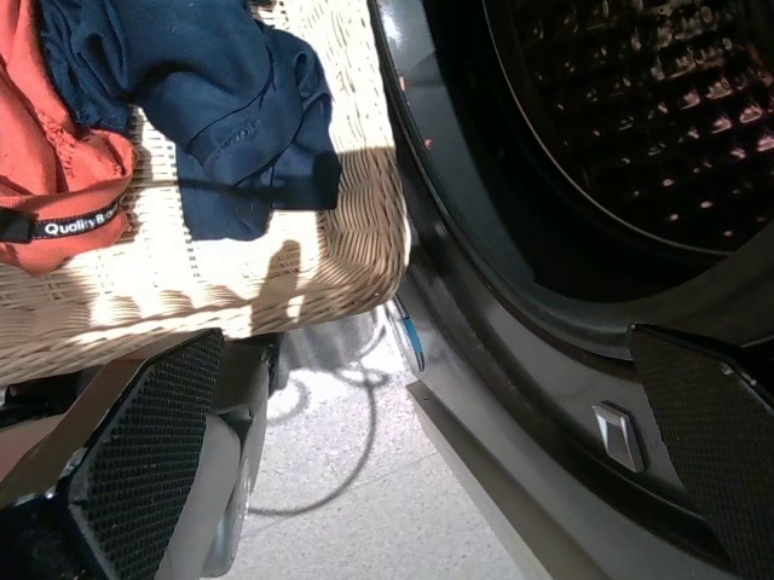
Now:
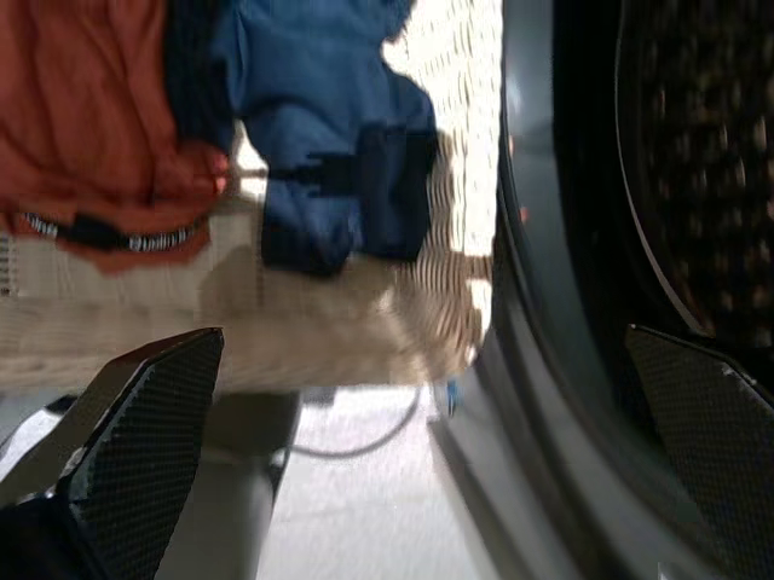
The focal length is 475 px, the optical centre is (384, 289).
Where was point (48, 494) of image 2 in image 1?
on the gripper
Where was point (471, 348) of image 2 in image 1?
[399, 268]
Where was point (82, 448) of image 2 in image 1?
on the gripper
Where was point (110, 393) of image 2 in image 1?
on the gripper
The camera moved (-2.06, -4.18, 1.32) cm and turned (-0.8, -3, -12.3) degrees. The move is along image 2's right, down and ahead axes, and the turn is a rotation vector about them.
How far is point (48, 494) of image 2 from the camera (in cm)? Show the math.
In image 1: it moves with the camera, so can't triangulate
Estimated depth ≈ 5.4 cm
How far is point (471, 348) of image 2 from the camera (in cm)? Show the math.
In image 1: (399, 268)
Lens distortion: small
Corrected for the turn = (399, 268) rotated by (0.8, 3, 12.3) degrees = (429, 268)
Shift in y = 268 - 348 = -80 px
Pixels from centre = 268 - 289 = -21 px
Depth = (focal length × move down - pixels from centre × move ahead) / shift = (475 × (-4.18) - (-21) × 1.32) / (-80) = (-1985.5 - (-27.72)) / (-80) = -1957.78 / (-80) = 24.5 cm
